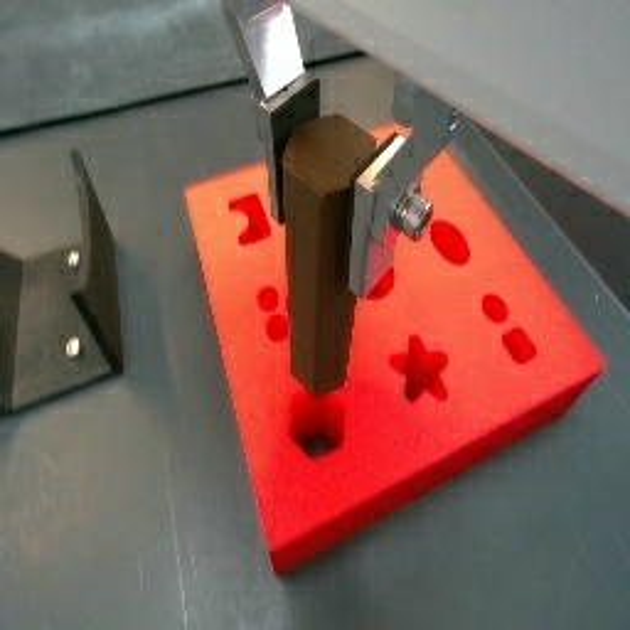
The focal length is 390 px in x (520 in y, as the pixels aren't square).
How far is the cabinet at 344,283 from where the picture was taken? Not in the image.
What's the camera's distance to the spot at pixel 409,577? 23.0 centimeters.
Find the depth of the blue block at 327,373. No blue block in this image.
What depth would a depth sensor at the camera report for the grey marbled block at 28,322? No grey marbled block in view.
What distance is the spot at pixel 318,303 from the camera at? 14.6 centimeters.
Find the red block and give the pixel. 483,407
